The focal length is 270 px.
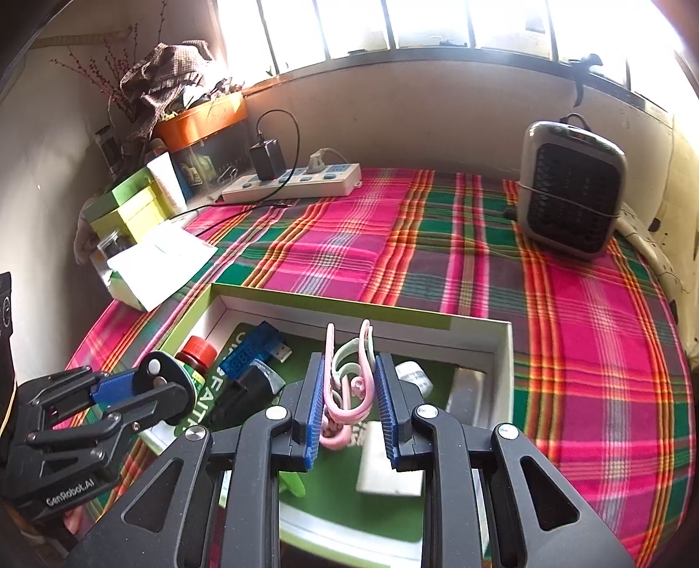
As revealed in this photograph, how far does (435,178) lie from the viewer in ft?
1.241

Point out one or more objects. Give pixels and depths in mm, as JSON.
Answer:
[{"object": "small grey heater", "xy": [568, 192], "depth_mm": 178}]

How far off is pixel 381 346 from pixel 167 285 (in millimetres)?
265

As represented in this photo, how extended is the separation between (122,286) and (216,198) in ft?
1.057

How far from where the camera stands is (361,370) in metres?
0.114

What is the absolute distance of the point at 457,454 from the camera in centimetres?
5.9

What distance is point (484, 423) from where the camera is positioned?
0.134 metres

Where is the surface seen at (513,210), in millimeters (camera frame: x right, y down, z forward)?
(207, -103, 278)

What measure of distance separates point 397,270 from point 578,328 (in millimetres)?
174

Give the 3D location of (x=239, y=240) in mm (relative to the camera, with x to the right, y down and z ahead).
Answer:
(-148, -72, 343)

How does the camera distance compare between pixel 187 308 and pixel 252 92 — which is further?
pixel 252 92

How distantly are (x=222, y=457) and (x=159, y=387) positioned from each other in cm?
8.8

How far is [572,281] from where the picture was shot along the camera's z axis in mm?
194

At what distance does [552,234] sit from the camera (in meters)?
0.212

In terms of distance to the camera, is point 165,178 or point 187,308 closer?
point 187,308

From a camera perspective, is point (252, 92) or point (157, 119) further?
point (252, 92)

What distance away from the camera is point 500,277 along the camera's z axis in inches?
8.49

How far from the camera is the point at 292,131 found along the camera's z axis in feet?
1.702
